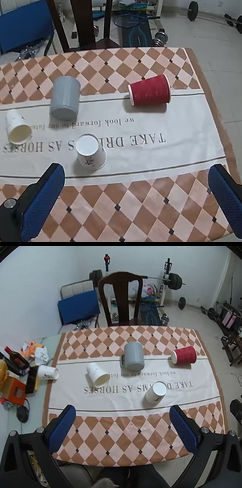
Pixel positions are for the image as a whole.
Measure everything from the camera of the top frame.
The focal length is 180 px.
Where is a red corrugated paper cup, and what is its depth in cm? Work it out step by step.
Pixel: (149, 91)
Opposite edges: (129, 96), (170, 88)
Apparent size = √((170 − 129)² + (96 − 88)²) = 42 px
Physical size ≈ 11.7 cm
Distance from the camera = focal length × physical size ÷ apparent size = 180 × 11.7 ÷ 42 = 50.1 cm
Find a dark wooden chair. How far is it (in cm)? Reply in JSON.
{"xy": [81, 7], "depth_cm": 94.8}
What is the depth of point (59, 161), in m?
0.443
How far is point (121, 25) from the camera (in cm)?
172.6
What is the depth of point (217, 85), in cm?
163.0
